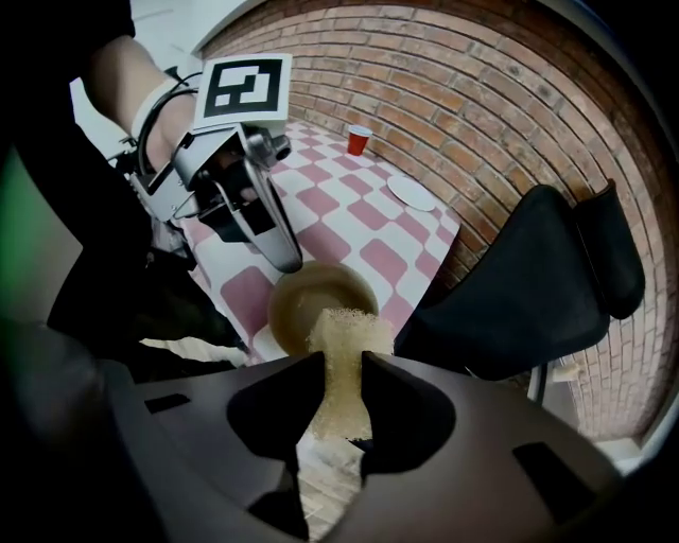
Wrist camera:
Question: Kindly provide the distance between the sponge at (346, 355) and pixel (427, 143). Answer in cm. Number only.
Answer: 57.8

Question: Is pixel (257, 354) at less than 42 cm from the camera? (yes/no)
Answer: yes

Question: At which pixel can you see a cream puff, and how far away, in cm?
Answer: no cream puff visible

